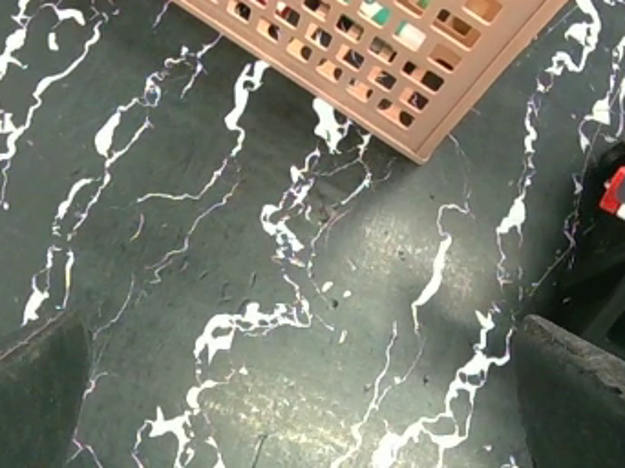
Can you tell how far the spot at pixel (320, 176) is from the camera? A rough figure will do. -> Around 16 in.
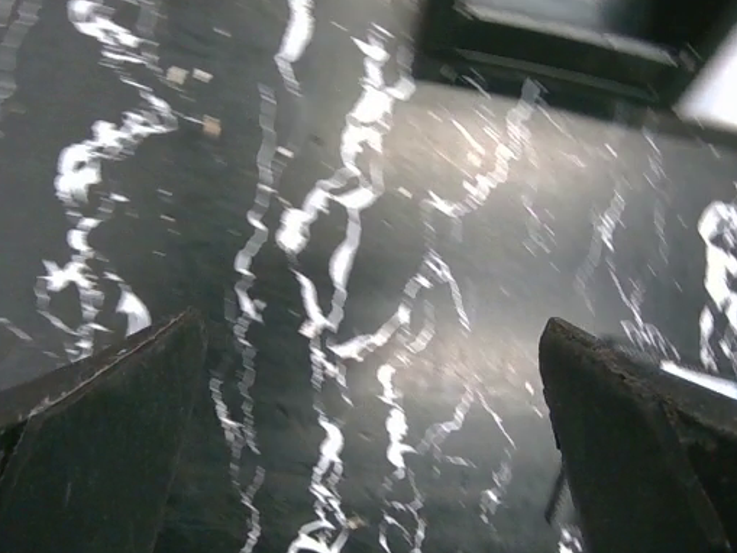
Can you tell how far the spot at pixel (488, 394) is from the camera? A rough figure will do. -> Around 11 in.
